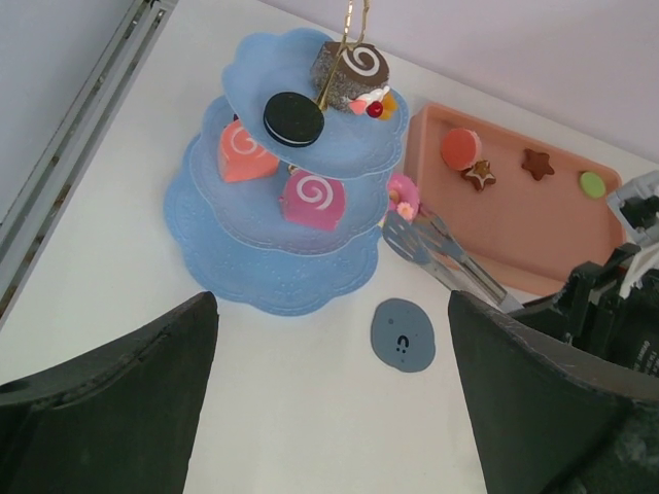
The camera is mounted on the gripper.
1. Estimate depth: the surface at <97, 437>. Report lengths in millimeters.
Approximately 75 mm.
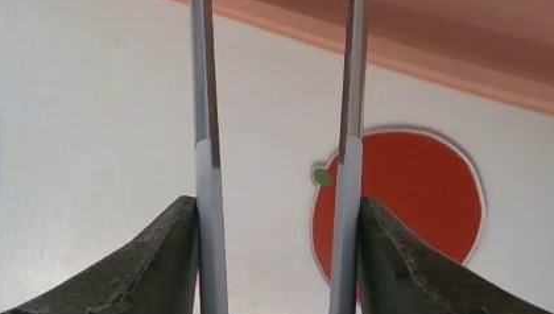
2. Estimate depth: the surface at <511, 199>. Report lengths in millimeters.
Approximately 262 mm.
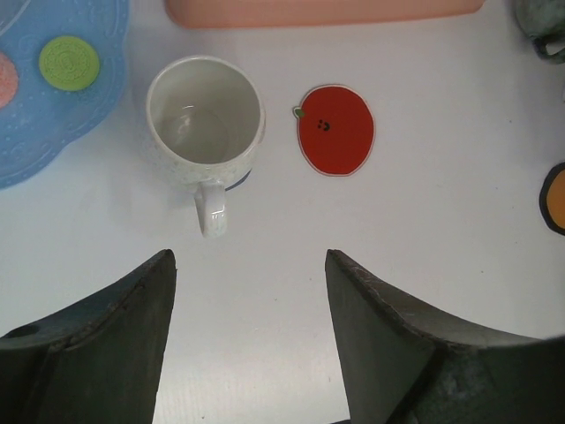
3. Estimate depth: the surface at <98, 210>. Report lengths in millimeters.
Approximately 304 mm.
